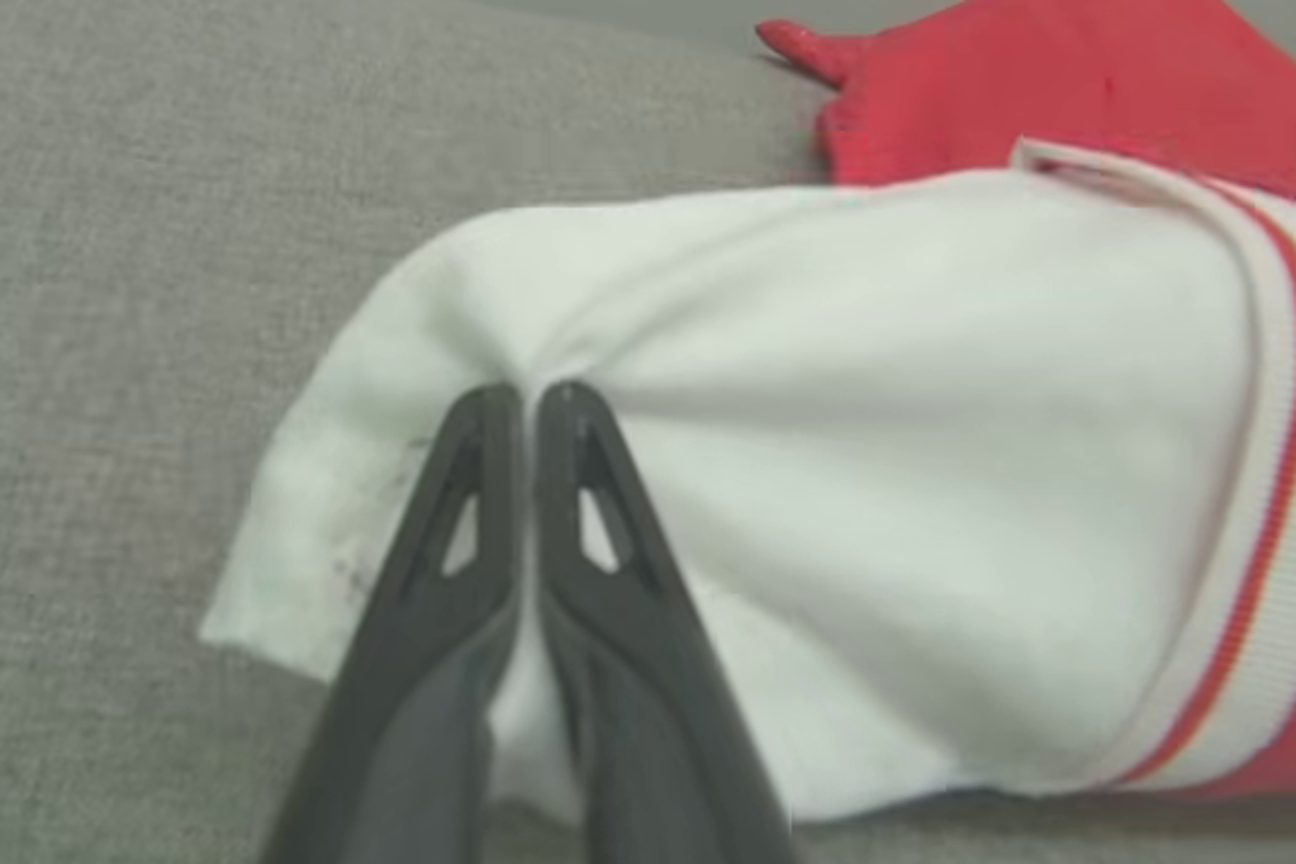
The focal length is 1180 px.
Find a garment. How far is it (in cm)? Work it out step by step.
Pixel: (1174, 505)
Edges: (1114, 787), (1129, 158)
Apparent size = √((1129 - 1114)² + (787 - 158)²) = 629 px
Real size ≈ 7.0 cm
Distance from the camera = focal length · real size / apparent size = 1180 · 7.0 / 629 = 13.1 cm
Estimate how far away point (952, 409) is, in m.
0.11
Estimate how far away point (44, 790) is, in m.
0.13
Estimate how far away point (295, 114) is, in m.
0.23
